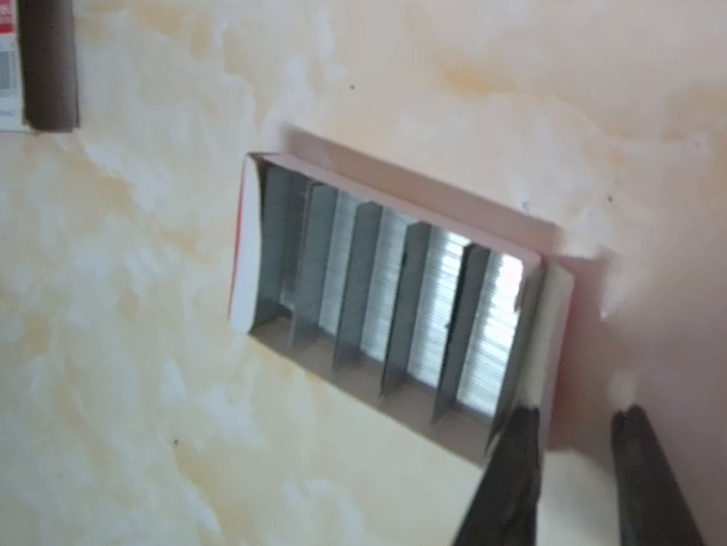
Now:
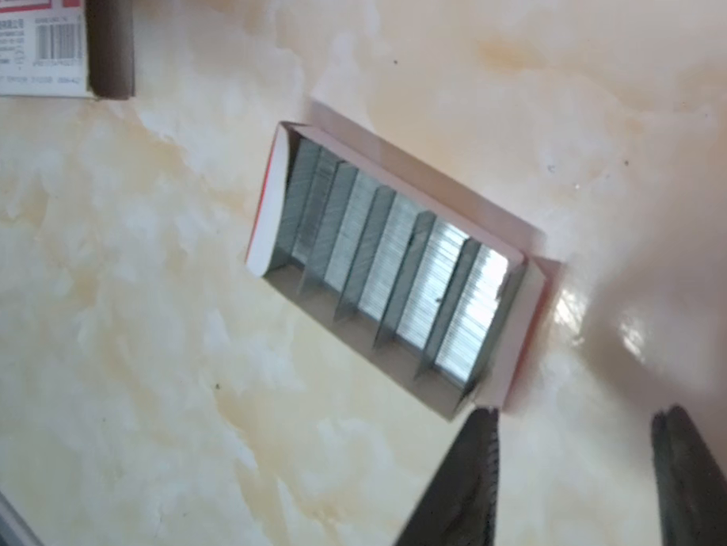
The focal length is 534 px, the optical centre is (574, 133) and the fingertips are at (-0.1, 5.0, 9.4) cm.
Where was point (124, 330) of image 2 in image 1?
[78, 379]
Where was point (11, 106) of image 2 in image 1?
out of view
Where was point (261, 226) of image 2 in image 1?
[241, 268]
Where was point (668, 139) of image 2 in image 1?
[657, 172]
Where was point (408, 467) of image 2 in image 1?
[380, 535]
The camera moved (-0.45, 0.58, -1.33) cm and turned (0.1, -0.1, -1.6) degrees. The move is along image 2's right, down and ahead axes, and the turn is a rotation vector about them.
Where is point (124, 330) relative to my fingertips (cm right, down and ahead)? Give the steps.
Match in image 1: (78, 379)
Lens distortion: small
Without the rotation = (78, 379) rotated by (-0.1, 0.1, 1.6) degrees = (73, 366)
Shift in x = 73 - 124 = -51 px
Pixels from centre = 73 - 574 = -501 px
Depth = (focal length * move right - pixels from centre * move ahead) / shift = (534 * (-0.45) - (-501) * (-1.33)) / (-51) = (-240.3 - 666.33) / (-51) = -906.63 / (-51) = 17.8 cm
Right of the camera: about -15.1 cm
Down from the camera: about 6.1 cm
From the fingertips = (right, down, depth) - fingertips = (-15.1, 6.1, 17.8) - (-0.1, 5.0, 9.4) = (-15.0, 1.1, 8.4) cm
Between the fingers? no
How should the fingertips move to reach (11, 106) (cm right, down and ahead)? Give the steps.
Match in image 1: out of view, so can't triangulate
Depth: about 19.6 cm
Right of the camera = (x - centre x) * depth / focal length = (11 - 574) * 19.6 / 534 = -20.7 cm
Down from the camera = (y - centre y) * depth / focal length = (106 - 133) * 19.6 / 534 = -1.0 cm
From the fingertips = (right, down, depth) - fingertips = (-20.7, -1.0, 19.6) - (-0.1, 5.0, 9.4) = (-20.6, -6.0, 10.2) cm
Between the fingers? no
